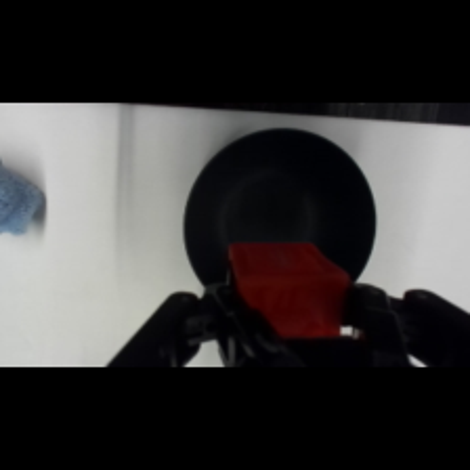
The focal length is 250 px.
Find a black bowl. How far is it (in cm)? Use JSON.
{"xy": [282, 187], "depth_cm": 28.0}
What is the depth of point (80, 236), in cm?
28.6
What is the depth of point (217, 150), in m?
0.278
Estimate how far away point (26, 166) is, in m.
0.275
